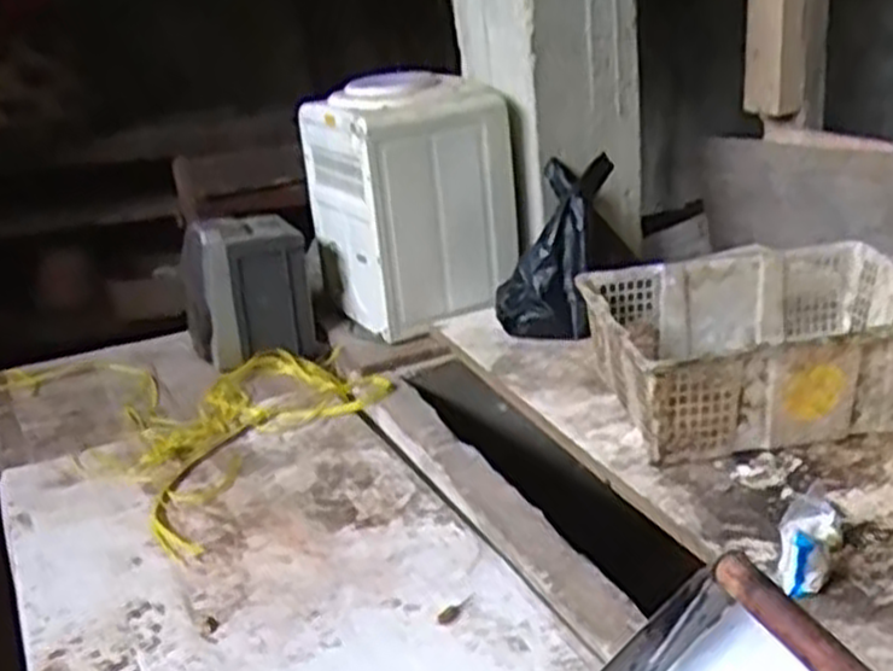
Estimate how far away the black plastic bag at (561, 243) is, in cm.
170.3
